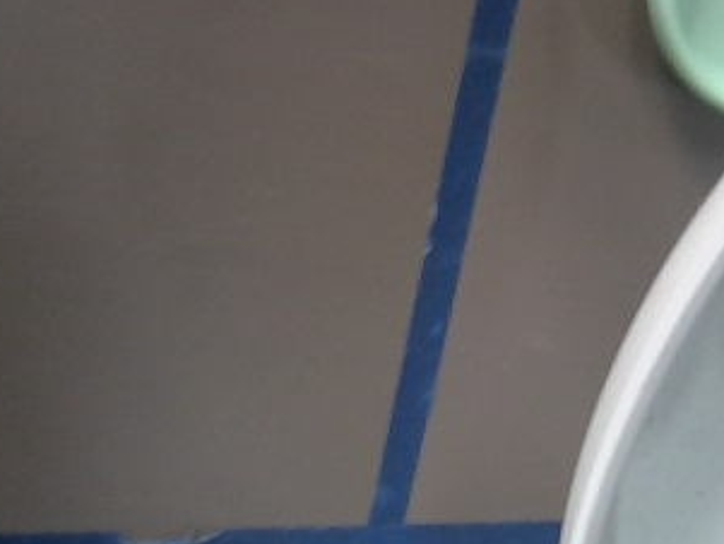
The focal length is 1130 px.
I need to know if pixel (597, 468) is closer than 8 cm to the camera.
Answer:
No
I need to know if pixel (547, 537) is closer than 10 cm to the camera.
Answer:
No
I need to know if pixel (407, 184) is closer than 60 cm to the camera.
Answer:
Yes
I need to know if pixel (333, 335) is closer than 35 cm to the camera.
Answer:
Yes
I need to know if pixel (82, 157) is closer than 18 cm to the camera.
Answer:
No
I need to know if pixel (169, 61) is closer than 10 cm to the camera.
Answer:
No
